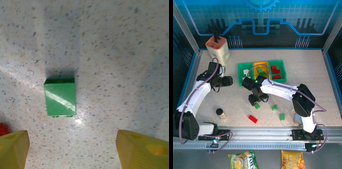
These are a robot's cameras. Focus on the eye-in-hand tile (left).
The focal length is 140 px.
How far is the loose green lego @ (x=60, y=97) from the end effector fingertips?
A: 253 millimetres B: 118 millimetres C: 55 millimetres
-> C
